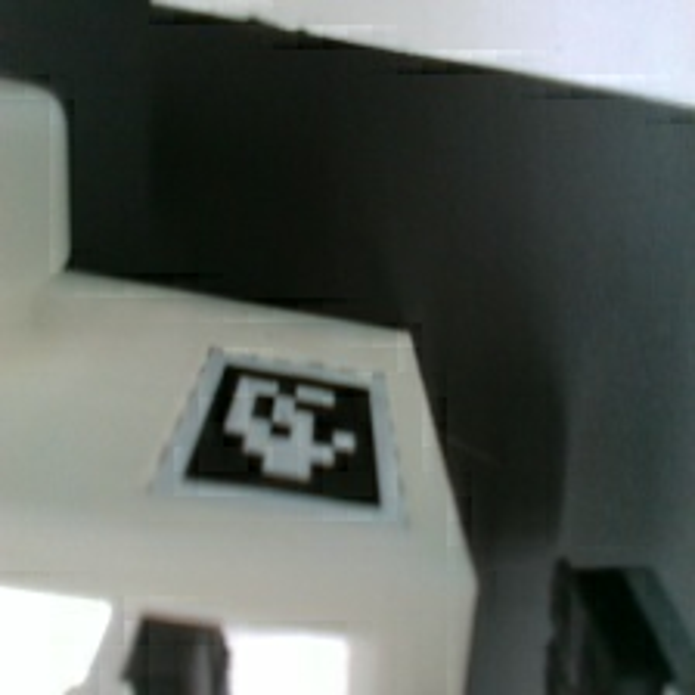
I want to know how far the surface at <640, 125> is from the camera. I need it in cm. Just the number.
8.9

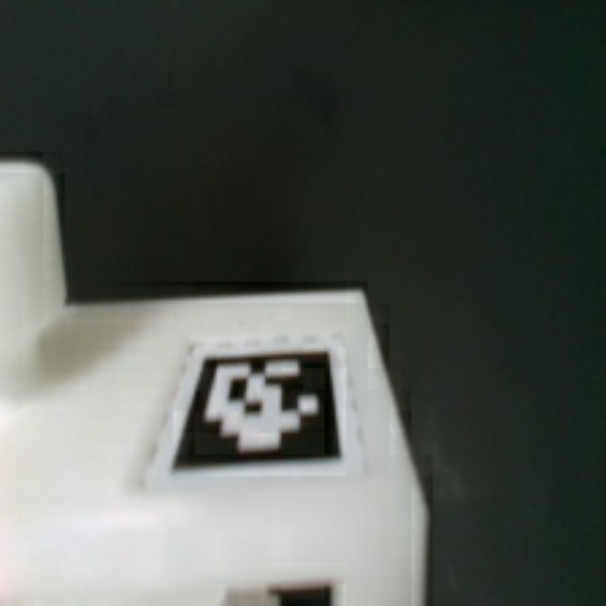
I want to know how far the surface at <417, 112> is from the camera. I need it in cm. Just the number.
12.5

